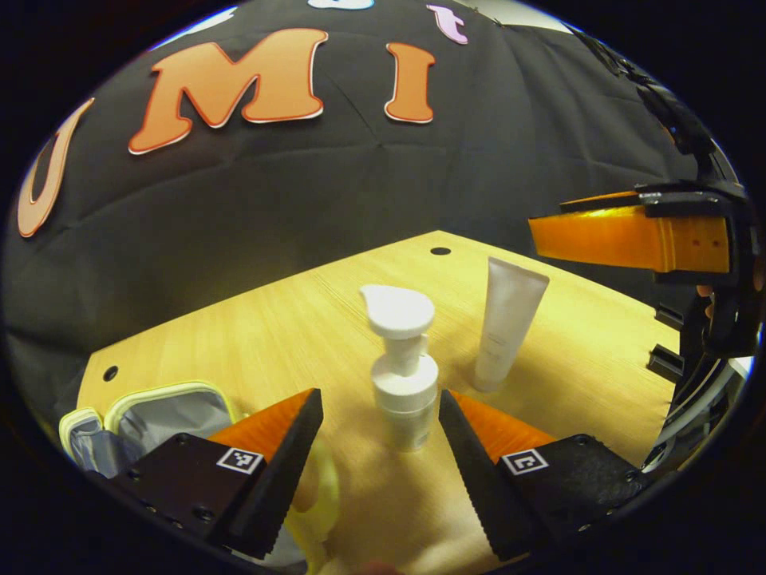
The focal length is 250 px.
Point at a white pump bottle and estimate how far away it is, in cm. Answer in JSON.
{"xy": [404, 382], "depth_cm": 14.7}
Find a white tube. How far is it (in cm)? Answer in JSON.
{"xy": [519, 286], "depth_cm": 18.3}
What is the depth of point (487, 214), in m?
0.684
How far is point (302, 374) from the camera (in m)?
0.326
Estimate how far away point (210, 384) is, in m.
0.214
